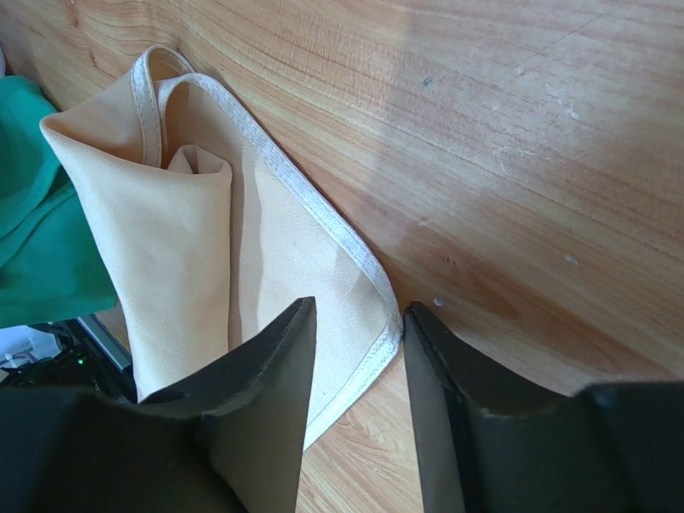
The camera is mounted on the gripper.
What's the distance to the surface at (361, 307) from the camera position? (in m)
0.165
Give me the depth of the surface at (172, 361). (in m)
0.213
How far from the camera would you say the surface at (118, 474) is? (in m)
0.040
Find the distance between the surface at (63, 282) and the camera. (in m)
0.320
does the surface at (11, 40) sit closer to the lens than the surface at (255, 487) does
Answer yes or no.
No
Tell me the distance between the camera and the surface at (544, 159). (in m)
0.104
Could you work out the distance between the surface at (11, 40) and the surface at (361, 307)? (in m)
0.309
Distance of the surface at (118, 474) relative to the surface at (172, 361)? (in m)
0.185
